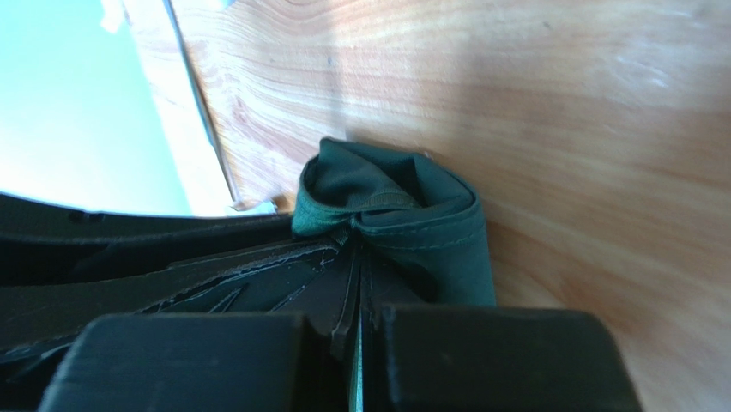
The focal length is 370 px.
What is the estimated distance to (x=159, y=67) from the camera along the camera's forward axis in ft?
1.440

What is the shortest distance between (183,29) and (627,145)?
324mm

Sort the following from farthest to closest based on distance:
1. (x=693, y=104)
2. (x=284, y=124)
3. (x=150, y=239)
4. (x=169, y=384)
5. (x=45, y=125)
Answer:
(x=45, y=125), (x=284, y=124), (x=150, y=239), (x=693, y=104), (x=169, y=384)

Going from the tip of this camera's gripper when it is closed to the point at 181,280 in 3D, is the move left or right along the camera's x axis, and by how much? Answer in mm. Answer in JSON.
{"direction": "left", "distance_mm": 53}

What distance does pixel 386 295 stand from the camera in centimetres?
8.7

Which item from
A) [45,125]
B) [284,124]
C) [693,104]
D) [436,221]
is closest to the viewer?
[693,104]

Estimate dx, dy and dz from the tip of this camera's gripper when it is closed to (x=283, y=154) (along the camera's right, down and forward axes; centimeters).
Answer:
(-4.4, -4.6, 6.3)

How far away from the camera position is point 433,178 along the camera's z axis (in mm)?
108

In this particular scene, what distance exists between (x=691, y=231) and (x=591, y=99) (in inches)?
1.18

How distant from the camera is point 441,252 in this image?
0.326ft

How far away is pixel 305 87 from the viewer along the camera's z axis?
16.3cm

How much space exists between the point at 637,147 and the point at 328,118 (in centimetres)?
11.3

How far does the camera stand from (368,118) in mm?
134

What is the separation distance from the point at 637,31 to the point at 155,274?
0.425 feet

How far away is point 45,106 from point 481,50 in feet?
2.181

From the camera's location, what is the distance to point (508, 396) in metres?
0.029

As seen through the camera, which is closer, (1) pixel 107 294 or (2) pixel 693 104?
(2) pixel 693 104

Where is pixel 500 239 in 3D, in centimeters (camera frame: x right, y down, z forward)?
(3.9, 1.0, 10.3)

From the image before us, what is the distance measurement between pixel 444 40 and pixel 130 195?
0.690 meters

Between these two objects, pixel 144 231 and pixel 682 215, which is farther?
pixel 144 231

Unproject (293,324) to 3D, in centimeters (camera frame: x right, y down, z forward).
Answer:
(-0.6, 1.1, 3.5)

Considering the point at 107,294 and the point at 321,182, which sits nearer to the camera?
the point at 107,294

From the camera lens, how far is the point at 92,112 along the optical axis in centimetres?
56.2

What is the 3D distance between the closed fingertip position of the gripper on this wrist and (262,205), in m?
0.138

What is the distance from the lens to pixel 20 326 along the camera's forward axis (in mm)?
86

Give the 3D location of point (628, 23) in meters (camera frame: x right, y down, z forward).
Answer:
(0.046, -0.031, 0.063)

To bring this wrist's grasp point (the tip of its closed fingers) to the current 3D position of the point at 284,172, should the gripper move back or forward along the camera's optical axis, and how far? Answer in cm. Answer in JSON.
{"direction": "forward", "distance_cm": 7.2}
